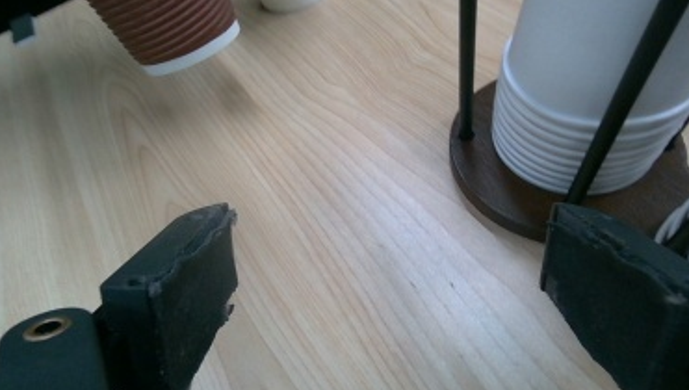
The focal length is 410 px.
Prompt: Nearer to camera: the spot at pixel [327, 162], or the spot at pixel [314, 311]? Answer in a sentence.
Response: Of the two, the spot at pixel [327, 162] and the spot at pixel [314, 311], the one nearest the camera is the spot at pixel [314, 311].

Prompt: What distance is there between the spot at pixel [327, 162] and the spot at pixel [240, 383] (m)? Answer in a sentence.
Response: The segment joining the spot at pixel [327, 162] and the spot at pixel [240, 383] has a length of 0.123 metres.

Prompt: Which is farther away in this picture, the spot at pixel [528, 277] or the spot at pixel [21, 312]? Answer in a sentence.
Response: Of the two, the spot at pixel [528, 277] and the spot at pixel [21, 312], the farther is the spot at pixel [21, 312].

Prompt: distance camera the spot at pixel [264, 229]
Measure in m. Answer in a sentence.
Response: Relative to the camera, the spot at pixel [264, 229] sits at a depth of 0.218 metres.

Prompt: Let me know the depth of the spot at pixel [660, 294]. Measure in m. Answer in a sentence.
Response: From the viewpoint of this photo, the spot at pixel [660, 294] is 0.061 metres away.

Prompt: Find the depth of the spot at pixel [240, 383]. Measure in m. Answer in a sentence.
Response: Relative to the camera, the spot at pixel [240, 383] sits at a depth of 0.176 metres.

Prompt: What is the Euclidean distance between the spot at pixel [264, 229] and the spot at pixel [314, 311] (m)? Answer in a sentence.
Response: distance from the spot at pixel [264, 229] to the spot at pixel [314, 311] is roughly 0.056 metres

